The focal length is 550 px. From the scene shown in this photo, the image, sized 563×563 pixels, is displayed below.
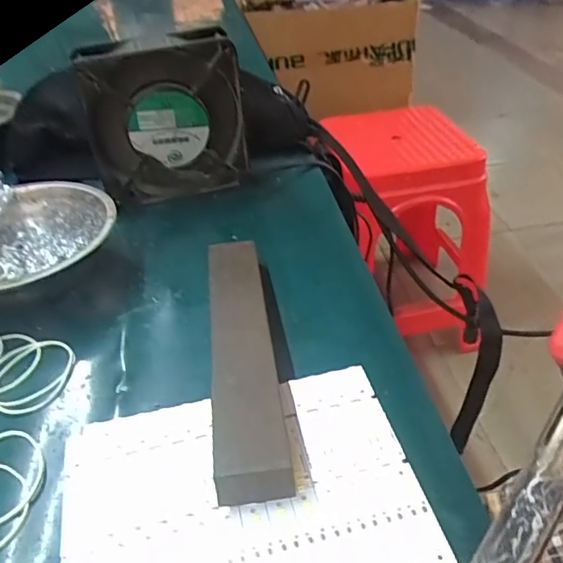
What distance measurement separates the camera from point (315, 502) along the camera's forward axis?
0.233 m

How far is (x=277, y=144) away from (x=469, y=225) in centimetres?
72.0

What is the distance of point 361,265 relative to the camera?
14.73 inches

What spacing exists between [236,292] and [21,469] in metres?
0.140

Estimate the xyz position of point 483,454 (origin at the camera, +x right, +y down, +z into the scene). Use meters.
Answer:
(0.387, 0.332, 1.060)

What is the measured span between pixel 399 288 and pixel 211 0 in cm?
68.5

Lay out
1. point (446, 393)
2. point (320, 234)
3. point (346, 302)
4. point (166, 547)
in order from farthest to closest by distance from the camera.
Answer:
point (446, 393) → point (320, 234) → point (346, 302) → point (166, 547)

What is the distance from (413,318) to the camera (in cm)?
119.4

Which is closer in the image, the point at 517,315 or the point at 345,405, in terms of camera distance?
the point at 345,405

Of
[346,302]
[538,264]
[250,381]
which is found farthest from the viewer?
[538,264]

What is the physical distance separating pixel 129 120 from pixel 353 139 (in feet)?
2.399

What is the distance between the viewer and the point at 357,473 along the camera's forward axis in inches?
9.59

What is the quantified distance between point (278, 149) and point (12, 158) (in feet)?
0.778

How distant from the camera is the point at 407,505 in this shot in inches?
9.06

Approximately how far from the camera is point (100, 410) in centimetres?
29.2

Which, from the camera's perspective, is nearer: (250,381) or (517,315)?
(250,381)

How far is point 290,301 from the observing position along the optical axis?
13.78 inches

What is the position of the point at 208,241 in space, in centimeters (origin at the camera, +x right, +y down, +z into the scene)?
(-5.4, -3.0, 41.1)

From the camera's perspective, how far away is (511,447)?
46.93 inches

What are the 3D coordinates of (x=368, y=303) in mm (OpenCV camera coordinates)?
(54, 14, 343)

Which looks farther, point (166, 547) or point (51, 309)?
point (51, 309)

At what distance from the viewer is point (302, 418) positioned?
0.885ft

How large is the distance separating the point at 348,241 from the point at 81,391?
207 mm
